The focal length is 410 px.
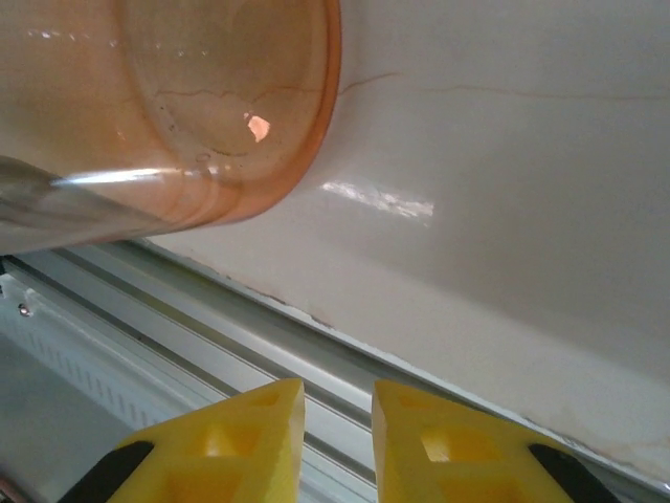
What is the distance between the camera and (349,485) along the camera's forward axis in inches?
7.03

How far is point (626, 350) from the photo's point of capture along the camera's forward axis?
3.98 inches

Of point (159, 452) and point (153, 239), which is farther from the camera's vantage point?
point (153, 239)

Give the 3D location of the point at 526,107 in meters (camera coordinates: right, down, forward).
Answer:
(0.044, -0.033, 0.092)

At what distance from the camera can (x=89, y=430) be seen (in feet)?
1.074

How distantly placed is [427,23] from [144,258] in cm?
16.1

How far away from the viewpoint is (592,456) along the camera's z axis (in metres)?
0.117

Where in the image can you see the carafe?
(208, 104)

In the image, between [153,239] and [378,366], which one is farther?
[153,239]

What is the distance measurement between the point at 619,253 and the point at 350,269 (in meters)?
0.073

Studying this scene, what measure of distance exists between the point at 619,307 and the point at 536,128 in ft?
0.156

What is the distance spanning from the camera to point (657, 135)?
83 mm

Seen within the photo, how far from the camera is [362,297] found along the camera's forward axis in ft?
0.447

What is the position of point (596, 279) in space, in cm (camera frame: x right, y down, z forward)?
(6.4, 0.7, 9.8)

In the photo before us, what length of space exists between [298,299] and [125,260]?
104 millimetres

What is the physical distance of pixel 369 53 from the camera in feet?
0.346

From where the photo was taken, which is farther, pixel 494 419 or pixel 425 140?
pixel 425 140

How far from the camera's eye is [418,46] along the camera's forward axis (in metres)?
0.099
